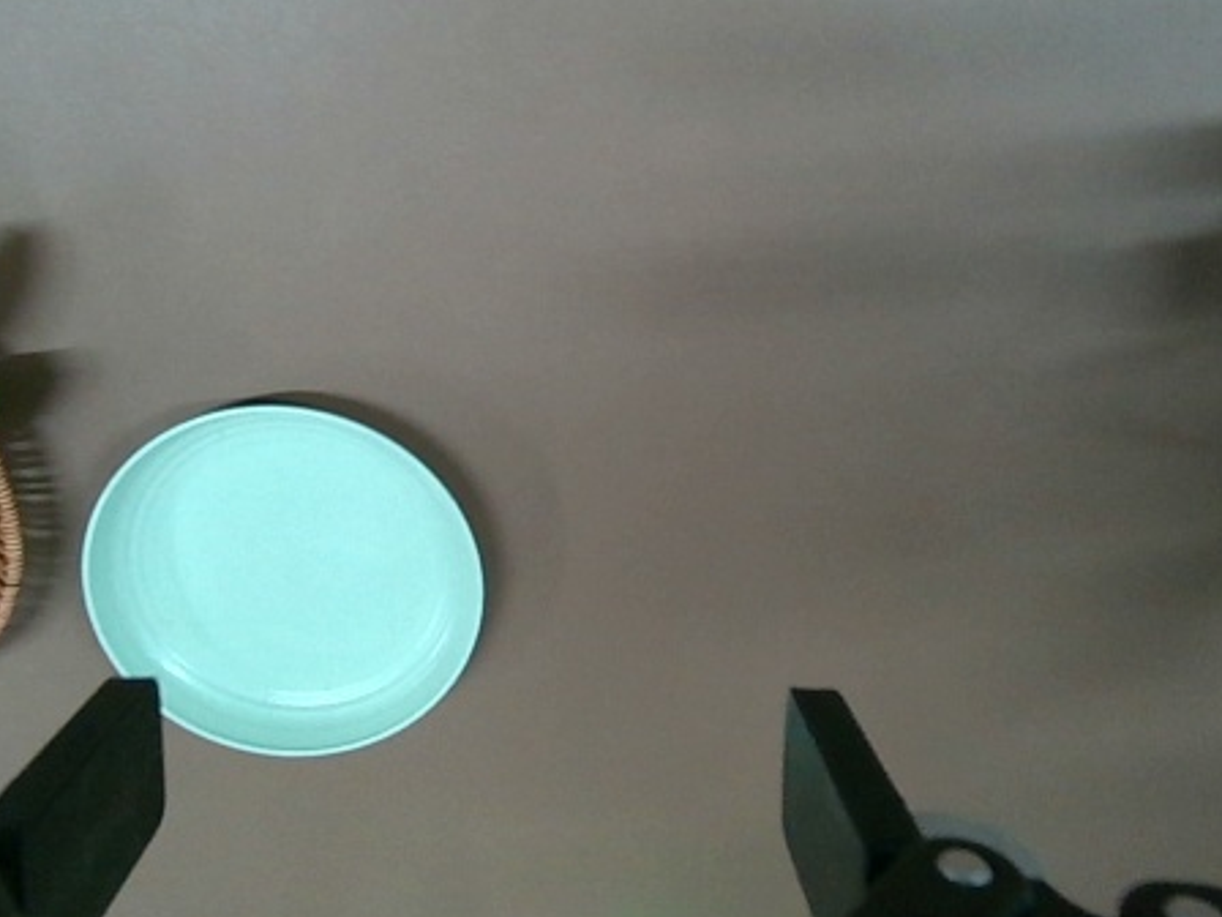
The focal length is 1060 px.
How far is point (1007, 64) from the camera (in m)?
0.476
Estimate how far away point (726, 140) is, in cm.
48.4
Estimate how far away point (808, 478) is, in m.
0.537
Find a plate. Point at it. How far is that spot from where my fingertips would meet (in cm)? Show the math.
Where the fingertips would meet: pixel (476, 747), depth ≈ 16.4 cm
Plate: pixel (276, 566), depth ≈ 54.4 cm
Forward = object depth - fingertip depth = 54.4 - 16.4 = 38.0 cm
Right of the fingertips ≈ -12.7 cm
Down from the fingertips ≈ 5.0 cm
Straight-line distance = √(forward² + right² + down²) = √(38.0² + (-12.7)² + 5.0²) = 40.4 cm
